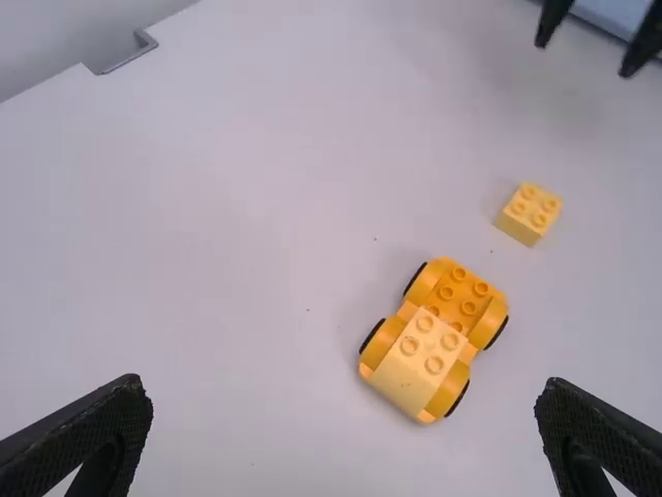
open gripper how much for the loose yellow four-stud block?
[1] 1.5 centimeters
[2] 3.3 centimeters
2
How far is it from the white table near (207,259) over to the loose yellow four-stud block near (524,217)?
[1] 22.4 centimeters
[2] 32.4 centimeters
1
